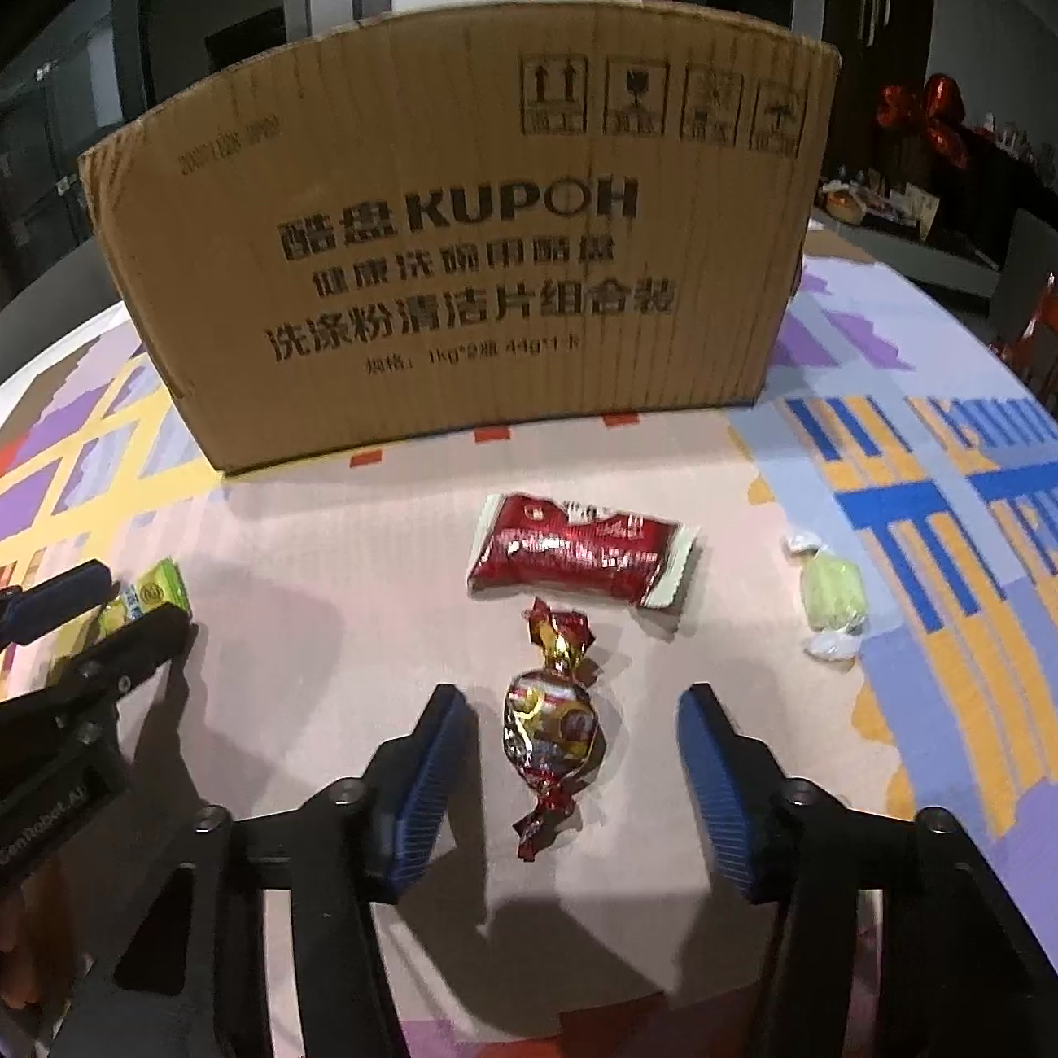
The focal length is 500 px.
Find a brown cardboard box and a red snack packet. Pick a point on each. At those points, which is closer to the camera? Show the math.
Brown cardboard box: pixel (422, 222), depth ≈ 11.2 cm
Red snack packet: pixel (626, 556), depth ≈ 13.3 cm
Comparison: 11.2 < 13.3
Closer: brown cardboard box
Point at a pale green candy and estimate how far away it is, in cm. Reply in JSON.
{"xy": [833, 596], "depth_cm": 13.5}
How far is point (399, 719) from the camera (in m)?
0.12
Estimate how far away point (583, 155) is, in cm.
10.2
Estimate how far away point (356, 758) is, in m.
0.12
